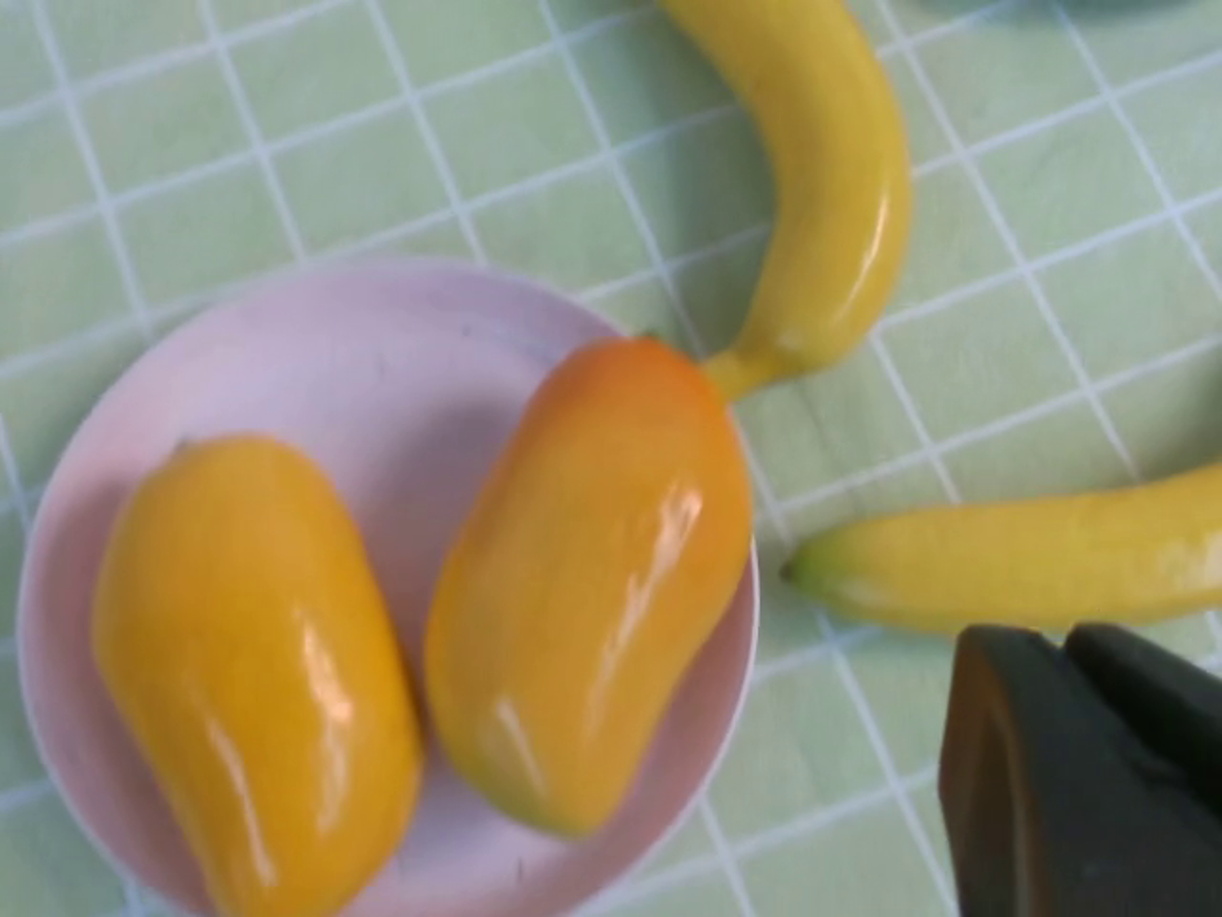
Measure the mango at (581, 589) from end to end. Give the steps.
Real size ≈ 11.0 cm
Edge pixels: (476, 788), (699, 368)
Apparent size = √((699 - 476)² + (788 - 368)²) = 476 px
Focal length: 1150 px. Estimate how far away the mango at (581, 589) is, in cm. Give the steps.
Depth = focal length · real size / apparent size = 1150 · 11.0 / 476 = 26.6 cm
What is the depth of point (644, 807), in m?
0.289
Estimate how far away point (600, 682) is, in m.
0.247
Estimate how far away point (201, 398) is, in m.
0.322
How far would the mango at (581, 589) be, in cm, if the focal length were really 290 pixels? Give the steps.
Depth = focal length · real size / apparent size = 290 · 11.0 / 476 = 6.7 cm
